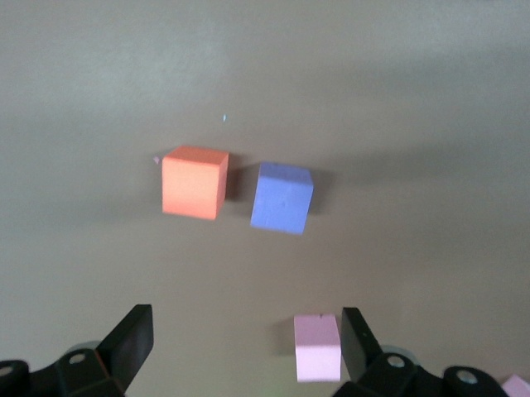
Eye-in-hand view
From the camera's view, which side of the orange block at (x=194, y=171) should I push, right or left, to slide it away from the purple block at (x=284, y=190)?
Right

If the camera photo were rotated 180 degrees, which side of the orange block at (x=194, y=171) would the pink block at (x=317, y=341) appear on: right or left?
Left

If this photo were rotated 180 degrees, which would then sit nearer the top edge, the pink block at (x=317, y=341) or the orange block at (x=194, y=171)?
The pink block

